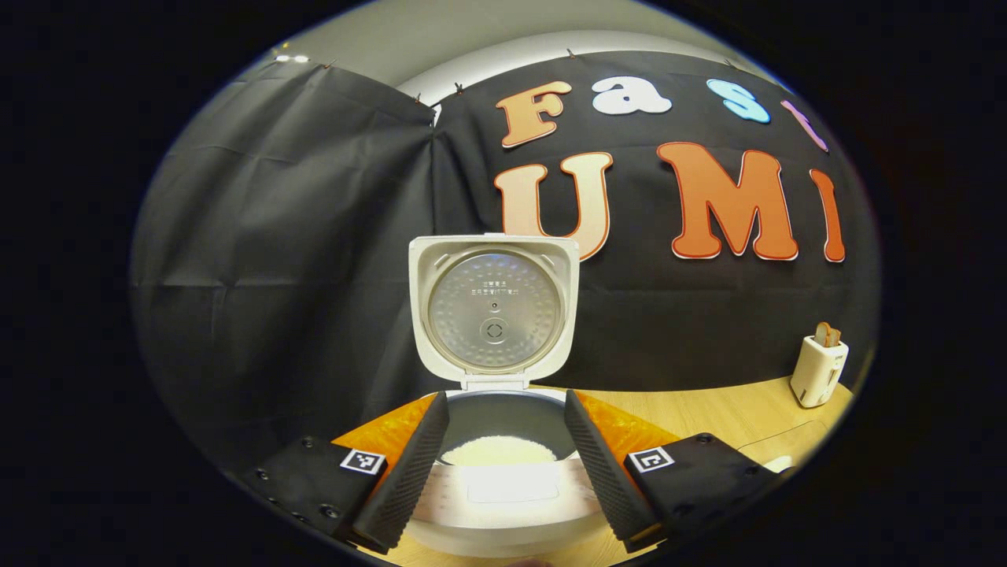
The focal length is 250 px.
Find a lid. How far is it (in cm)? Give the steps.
Location: (491, 280)
Edges: (412, 311), (575, 311)
Size in the image = 575 - 412 = 163 px
Actual size ≈ 23.8 cm
Depth = focal length × actual size / size in the image = 250 × 23.8 / 163 = 36.5 cm
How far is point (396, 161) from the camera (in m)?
0.774
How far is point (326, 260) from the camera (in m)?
0.554
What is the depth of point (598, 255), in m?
0.536
